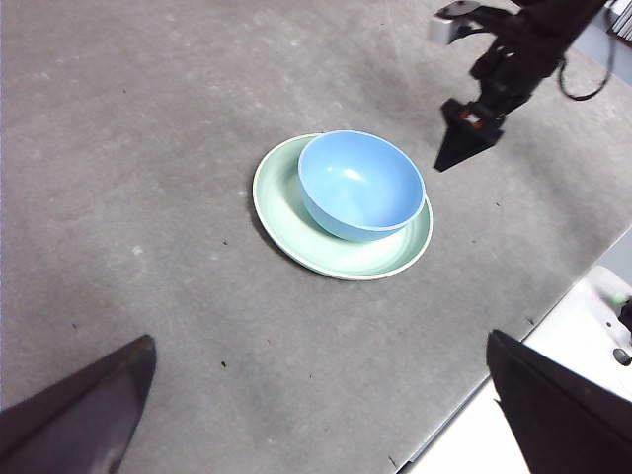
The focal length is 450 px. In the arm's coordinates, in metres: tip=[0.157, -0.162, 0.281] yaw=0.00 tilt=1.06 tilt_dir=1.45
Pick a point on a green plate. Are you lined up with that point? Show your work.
Green plate: at (326, 254)
Where the gripper would land if lowered vertically: below the picture
Offset right in the picture ≈ 0.053 m
Offset up in the picture ≈ 0.223 m
Picture right, in the arm's axes = (cos(yaw), sin(yaw)) = (cos(0.00), sin(0.00)) = (1.000, 0.000)
Picture up, in the arm's axes = (-sin(yaw), cos(yaw)) = (0.000, 1.000)
Move = offset right × picture right + offset up × picture up = 0.053 × (1.000, 0.000) + 0.223 × (0.000, 1.000) = (0.053, 0.223) m
Goal = tip + move = (0.157, -0.162) + (0.053, 0.223) = (0.210, 0.061) m
Length of the move = √(0.053² + 0.223²) = 0.229 m
Lined up (within 0.02 m)? 0.229 ≥ 0.02, so no
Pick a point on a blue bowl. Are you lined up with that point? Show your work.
Blue bowl: at (362, 192)
Where the gripper would land if lowered vertically: below the picture
Offset right in the picture ≈ 0.095 m
Offset up in the picture ≈ 0.312 m
Picture right, in the arm's axes = (cos(yaw), sin(yaw)) = (cos(0.00), sin(0.00)) = (1.000, 0.000)
Picture up, in the arm's axes = (-sin(yaw), cos(yaw)) = (0.000, 1.000)
Move = offset right × picture right + offset up × picture up = 0.095 × (1.000, 0.000) + 0.312 × (0.000, 1.000) = (0.095, 0.312) m
Goal = tip + move = (0.157, -0.162) + (0.095, 0.312) = (0.252, 0.150) m
Length of the move = √(0.095² + 0.312²) = 0.326 m
Lined up (within 0.02 m)? 0.326 ≥ 0.02, so no
